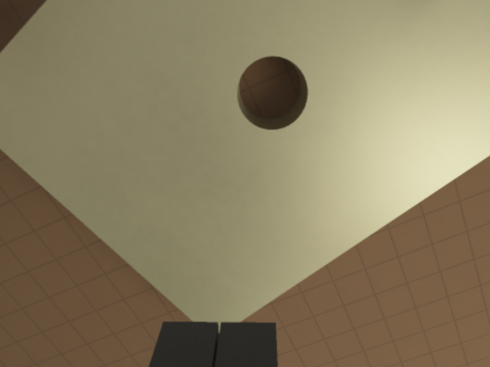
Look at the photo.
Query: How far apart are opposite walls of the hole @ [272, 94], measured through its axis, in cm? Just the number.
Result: 3.3
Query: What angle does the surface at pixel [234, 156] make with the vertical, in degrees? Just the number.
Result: 90
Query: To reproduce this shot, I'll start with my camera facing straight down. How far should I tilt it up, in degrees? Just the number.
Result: 20
